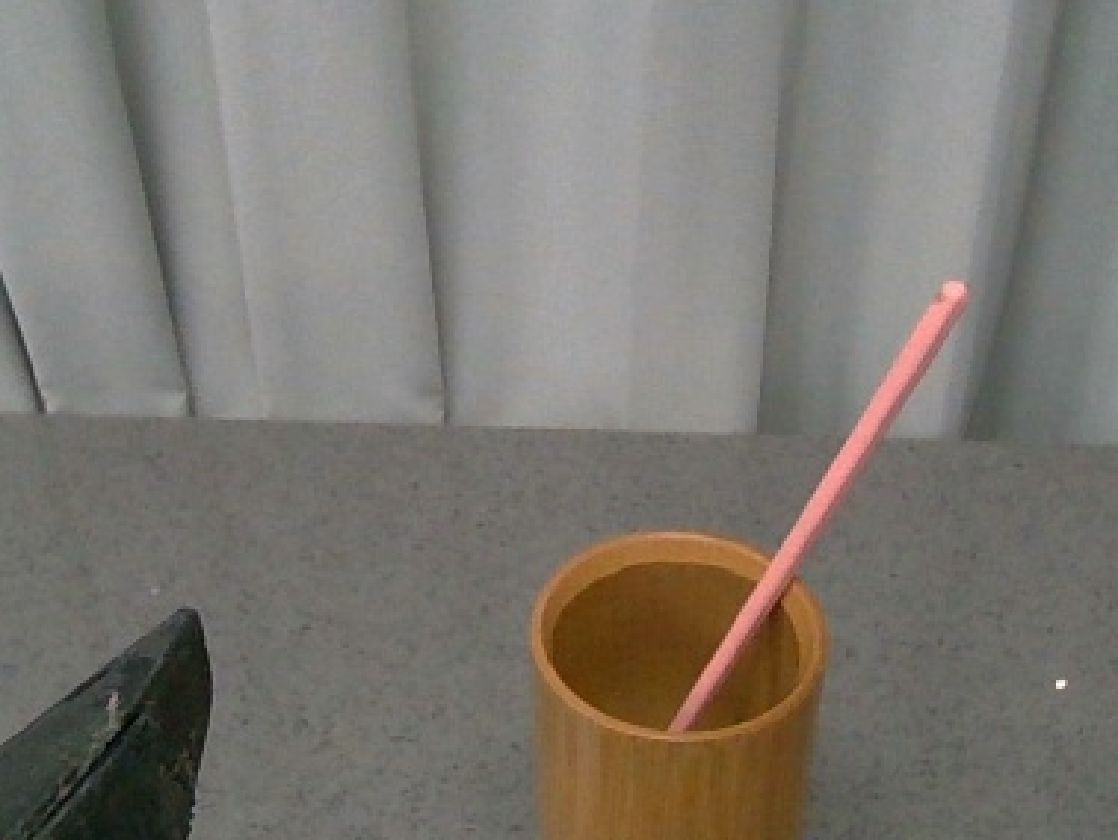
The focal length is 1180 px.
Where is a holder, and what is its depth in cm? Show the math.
Pixel: (675, 773)
Edges: (539, 780), (805, 780)
Apparent span = 805 − 539 = 266 px
Physical span ≈ 7.1 cm
Distance = focal length × physical span / apparent span = 1180 × 7.1 / 266 = 31.5 cm
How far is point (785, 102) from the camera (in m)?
0.56
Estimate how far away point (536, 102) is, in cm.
55.1
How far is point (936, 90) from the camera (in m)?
0.54
